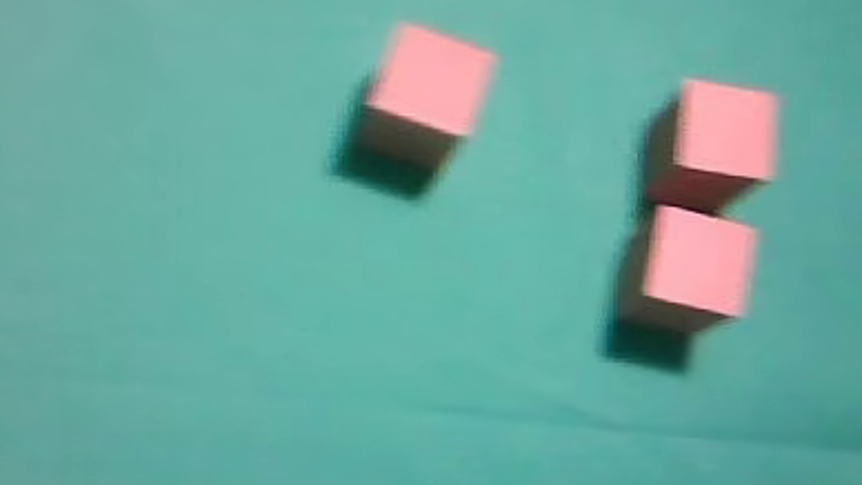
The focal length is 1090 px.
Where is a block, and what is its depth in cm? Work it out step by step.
Location: (692, 261)
Edge pixels: (627, 259), (749, 284)
Span in the image = √((749 - 627)² + (284 - 259)²) = 125 px
Actual span ≈ 3.7 cm
Distance from the camera = focal length × actual span / span in the image = 1090 × 3.7 / 125 = 32.3 cm
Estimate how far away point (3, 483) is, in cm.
29.8
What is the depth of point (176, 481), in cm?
30.8
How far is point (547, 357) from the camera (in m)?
0.341
